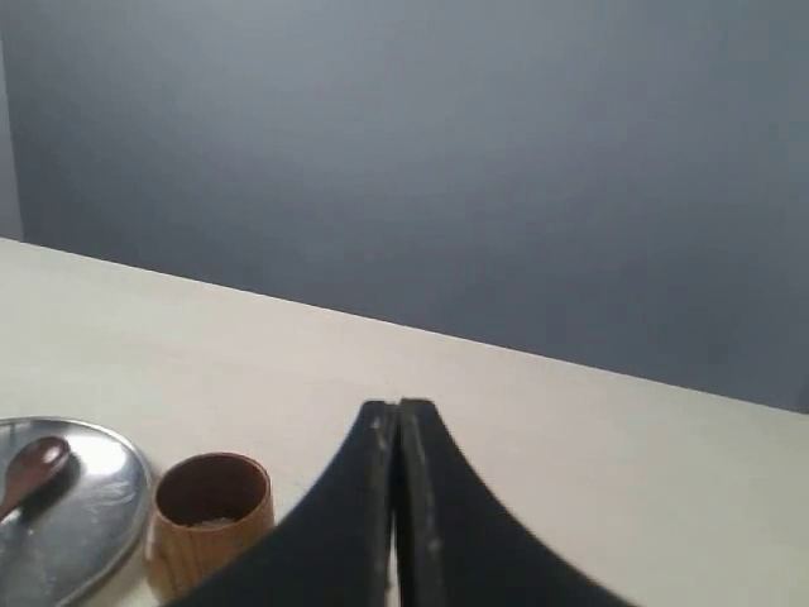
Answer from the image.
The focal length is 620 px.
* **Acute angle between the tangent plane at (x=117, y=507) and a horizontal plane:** 15°
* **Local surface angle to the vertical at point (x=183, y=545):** 8°
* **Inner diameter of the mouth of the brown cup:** 64 millimetres
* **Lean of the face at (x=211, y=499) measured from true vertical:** 3°
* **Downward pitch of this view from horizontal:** 25°
